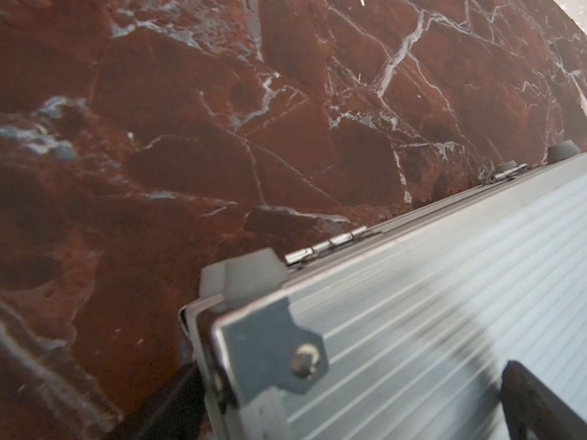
camera to point x=111, y=63 distance pls
Answer: 12.5 centimetres.
camera to point x=355, y=424 distance pls
Answer: 7.6 centimetres.
camera to point x=121, y=301 distance pls
Answer: 11.6 centimetres.
